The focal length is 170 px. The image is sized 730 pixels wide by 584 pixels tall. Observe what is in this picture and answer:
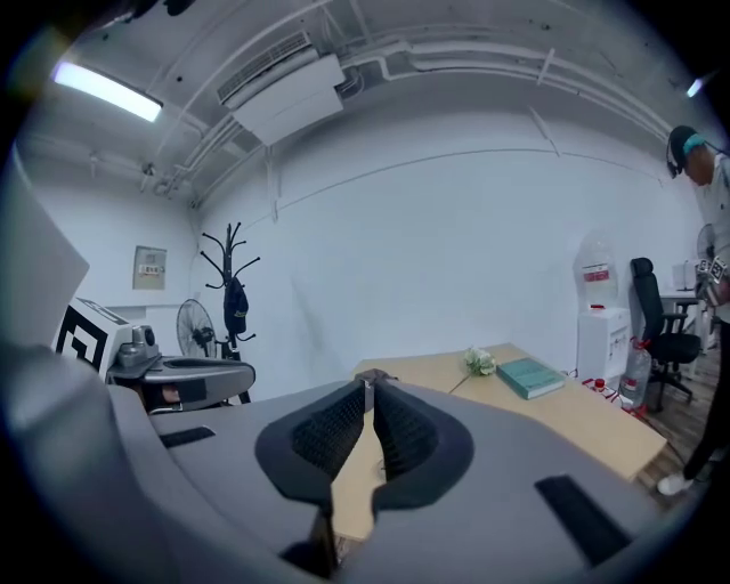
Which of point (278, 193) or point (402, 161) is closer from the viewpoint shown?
point (402, 161)

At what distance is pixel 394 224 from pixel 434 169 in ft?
1.920

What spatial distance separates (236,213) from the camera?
186.3 centimetres

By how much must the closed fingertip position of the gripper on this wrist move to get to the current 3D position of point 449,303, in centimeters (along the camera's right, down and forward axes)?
(58.6, 2.9, 104.1)

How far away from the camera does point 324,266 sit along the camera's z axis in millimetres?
1435

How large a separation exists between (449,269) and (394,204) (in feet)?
2.164

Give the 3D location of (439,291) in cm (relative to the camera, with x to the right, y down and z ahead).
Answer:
(51.1, -0.6, 117.1)

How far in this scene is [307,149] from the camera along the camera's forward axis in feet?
5.159

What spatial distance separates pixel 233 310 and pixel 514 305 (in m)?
1.803

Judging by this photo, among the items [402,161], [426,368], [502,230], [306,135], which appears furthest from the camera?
[306,135]

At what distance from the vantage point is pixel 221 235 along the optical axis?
1.954 metres

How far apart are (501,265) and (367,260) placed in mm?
984

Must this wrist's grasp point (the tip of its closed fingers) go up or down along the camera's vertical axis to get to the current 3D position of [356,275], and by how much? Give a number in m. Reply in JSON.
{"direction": "up", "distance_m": 0.185}

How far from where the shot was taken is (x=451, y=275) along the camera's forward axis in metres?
1.150

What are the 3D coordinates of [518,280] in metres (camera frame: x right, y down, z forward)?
(1.073, -0.087, 1.004)

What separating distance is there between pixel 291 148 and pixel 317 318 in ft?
6.687

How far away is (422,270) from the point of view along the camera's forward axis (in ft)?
3.962

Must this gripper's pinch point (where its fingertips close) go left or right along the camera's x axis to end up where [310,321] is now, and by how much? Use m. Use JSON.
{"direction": "left", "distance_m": 0.483}

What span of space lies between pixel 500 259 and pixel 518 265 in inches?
5.88

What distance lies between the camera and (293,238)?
1.546m

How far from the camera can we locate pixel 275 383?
159.4cm

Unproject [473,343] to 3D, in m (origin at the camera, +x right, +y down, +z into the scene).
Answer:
(0.753, 0.365, 1.090)

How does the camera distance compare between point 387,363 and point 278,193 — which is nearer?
point 387,363

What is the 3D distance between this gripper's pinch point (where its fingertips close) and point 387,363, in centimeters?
111.9

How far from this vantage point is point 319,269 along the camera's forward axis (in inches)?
57.03

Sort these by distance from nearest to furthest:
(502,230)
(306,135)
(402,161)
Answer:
(502,230) < (402,161) < (306,135)

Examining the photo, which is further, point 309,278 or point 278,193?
point 278,193
